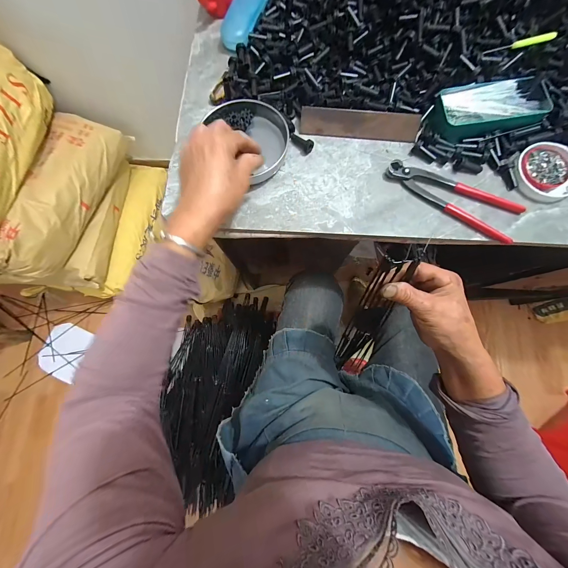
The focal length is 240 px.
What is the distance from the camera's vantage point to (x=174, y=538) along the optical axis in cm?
14.3

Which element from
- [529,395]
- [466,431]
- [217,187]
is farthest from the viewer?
[529,395]

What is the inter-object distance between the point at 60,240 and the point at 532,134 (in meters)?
1.22

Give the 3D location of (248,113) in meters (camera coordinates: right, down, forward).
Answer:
(-0.057, -0.279, 0.396)

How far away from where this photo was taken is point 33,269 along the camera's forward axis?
77.2cm

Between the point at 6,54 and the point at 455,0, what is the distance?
1.15 meters

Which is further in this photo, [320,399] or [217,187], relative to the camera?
[320,399]

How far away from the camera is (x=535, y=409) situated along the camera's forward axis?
3.754 feet

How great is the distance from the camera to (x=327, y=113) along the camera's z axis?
0.37 metres

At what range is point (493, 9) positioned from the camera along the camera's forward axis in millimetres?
387

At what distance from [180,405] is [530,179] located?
1168 mm

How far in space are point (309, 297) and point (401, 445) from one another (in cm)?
28.9

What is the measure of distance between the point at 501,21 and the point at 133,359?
2.361ft

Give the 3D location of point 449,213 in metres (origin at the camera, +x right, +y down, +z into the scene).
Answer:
(0.245, -0.104, 0.359)

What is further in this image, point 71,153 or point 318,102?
point 71,153

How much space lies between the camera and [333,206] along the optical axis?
0.37 metres

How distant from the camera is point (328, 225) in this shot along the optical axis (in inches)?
14.30

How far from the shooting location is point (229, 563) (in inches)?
5.47

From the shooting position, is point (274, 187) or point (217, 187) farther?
point (274, 187)

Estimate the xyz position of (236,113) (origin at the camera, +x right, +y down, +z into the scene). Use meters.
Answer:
(-0.079, -0.282, 0.401)

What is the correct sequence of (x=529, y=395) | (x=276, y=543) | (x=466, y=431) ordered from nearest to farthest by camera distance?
(x=276, y=543) → (x=466, y=431) → (x=529, y=395)

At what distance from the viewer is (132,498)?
15.3 centimetres

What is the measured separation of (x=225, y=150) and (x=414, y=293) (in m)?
0.25
